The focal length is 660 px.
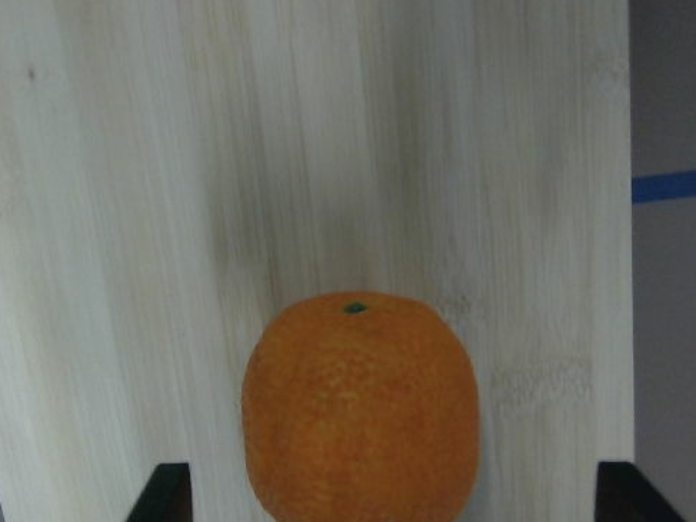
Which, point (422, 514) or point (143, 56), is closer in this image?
point (422, 514)

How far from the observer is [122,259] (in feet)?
0.750

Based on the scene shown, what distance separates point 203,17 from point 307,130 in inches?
1.95

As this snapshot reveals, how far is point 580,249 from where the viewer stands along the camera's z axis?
241mm

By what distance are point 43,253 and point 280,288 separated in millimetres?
82

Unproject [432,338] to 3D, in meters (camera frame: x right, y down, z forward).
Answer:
(0.025, 0.023, 0.196)

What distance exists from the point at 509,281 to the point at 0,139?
182 mm

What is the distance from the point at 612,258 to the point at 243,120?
0.141 metres

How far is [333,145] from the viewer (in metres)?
0.225

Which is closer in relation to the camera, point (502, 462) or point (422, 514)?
point (422, 514)

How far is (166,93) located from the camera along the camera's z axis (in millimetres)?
217

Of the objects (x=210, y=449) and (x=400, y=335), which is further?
(x=210, y=449)

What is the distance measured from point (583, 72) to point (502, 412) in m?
0.127

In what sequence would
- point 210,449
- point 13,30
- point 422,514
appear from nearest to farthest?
1. point 422,514
2. point 13,30
3. point 210,449

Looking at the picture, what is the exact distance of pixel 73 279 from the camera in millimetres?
229

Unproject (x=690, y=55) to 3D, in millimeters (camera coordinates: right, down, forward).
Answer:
(121, -73, 234)

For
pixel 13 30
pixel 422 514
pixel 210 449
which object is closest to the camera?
pixel 422 514

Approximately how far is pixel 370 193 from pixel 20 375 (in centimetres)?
14.1

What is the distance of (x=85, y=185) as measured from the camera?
8.73 inches

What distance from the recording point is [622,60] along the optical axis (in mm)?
227

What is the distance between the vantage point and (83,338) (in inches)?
9.23

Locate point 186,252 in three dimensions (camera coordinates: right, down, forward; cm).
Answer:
(-5.6, -0.3, 23.0)

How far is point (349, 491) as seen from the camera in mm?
179
